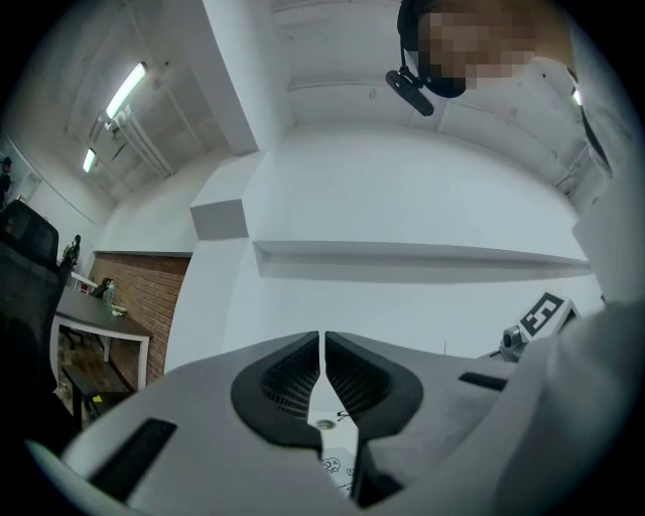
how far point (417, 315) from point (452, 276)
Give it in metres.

0.329 m

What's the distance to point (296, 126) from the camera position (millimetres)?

1488 mm

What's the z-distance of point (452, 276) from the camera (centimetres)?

72.3 cm

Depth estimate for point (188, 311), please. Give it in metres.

0.611 m

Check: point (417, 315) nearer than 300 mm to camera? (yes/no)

no

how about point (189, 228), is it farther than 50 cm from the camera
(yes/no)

yes

